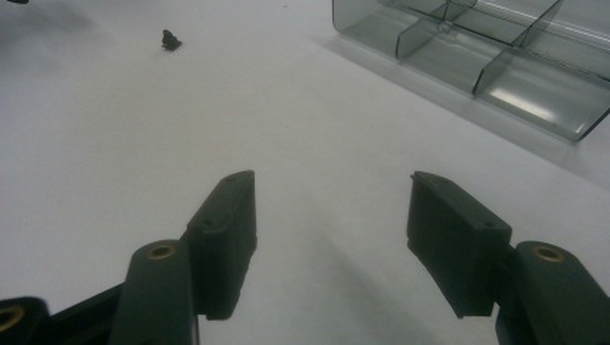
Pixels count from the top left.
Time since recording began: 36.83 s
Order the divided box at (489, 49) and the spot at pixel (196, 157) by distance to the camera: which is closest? the spot at pixel (196, 157)
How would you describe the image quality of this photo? The photo is somewhat dim, soft and grainy, with muted colours.
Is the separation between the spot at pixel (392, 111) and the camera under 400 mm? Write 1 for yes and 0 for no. 1
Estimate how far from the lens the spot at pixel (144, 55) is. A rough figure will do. around 261 mm
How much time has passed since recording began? 36.83 seconds have passed since recording began.
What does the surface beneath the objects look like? It is a plain, smooth, whitish-grey surface.
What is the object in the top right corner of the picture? It is a clear plastic box divided into compartments.
